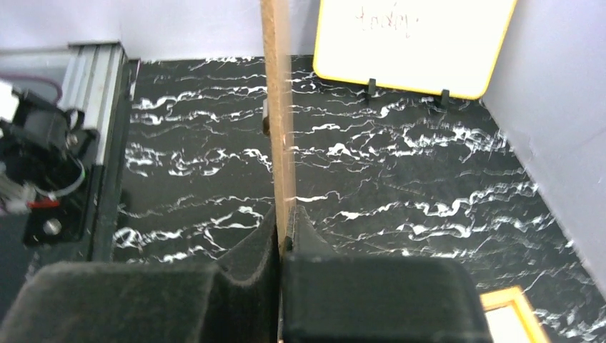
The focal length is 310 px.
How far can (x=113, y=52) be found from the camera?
0.626m

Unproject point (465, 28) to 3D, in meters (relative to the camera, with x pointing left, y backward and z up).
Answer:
(-0.302, -0.571, 0.271)

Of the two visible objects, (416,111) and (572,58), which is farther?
(416,111)

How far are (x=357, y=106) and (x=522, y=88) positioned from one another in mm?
305

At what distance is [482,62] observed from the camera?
593 mm

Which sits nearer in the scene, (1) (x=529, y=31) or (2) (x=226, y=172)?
(2) (x=226, y=172)

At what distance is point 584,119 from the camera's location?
47.4cm

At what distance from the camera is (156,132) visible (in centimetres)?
53.1

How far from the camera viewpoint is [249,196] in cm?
48.6

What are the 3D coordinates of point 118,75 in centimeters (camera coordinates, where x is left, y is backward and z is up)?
(36.0, -59.9, 19.4)

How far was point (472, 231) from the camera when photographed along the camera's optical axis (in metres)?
0.495

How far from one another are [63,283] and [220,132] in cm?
53.4

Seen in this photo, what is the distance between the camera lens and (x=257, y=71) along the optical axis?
2.082ft

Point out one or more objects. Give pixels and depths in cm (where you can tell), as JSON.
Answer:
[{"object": "whiteboard", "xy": [414, 43], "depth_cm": 58.4}, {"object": "board", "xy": [277, 107]}]

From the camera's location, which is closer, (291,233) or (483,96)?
(291,233)

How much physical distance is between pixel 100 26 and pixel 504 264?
0.830 m

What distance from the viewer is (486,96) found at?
652 mm

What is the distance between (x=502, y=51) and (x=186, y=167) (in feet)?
2.084
